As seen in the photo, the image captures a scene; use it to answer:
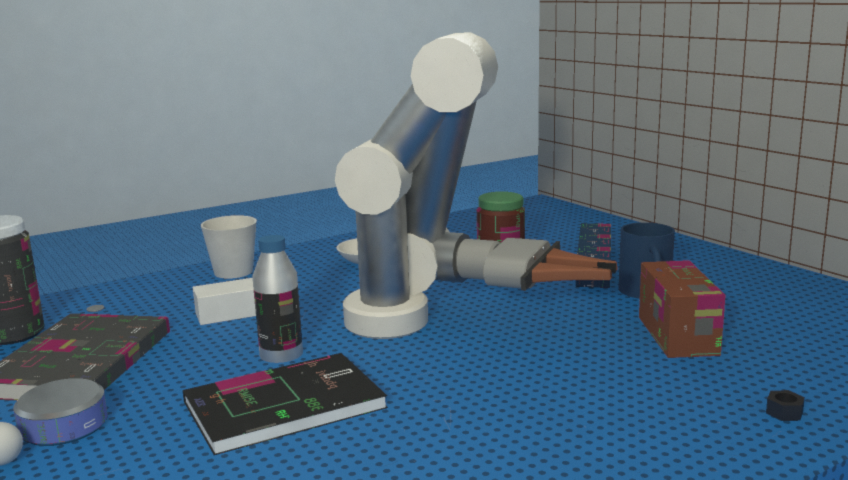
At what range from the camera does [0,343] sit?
107.8 cm

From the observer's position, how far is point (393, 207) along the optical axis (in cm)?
104.1

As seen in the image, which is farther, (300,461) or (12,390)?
(12,390)

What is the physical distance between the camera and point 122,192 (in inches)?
162.37

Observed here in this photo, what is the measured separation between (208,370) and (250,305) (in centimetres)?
16.4

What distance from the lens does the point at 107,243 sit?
3800 millimetres

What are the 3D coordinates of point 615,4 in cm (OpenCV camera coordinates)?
(33.0, -40.6, 148.1)

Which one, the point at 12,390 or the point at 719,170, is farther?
the point at 719,170

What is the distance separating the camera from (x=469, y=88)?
0.950 m

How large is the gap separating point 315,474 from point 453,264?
37.7 cm

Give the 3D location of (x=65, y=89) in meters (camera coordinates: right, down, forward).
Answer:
(-1.620, -0.680, 3.886)

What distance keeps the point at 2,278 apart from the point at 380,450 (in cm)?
55.5

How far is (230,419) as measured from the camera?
849 millimetres

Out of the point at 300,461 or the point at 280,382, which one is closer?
the point at 300,461

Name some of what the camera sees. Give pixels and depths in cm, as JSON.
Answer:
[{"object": "box", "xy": [681, 309], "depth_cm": 97.0}, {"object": "mug", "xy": [642, 252], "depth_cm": 115.0}]

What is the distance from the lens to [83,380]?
89.7 cm

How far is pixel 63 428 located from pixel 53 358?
0.588 ft

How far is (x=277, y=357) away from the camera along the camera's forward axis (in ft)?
3.299
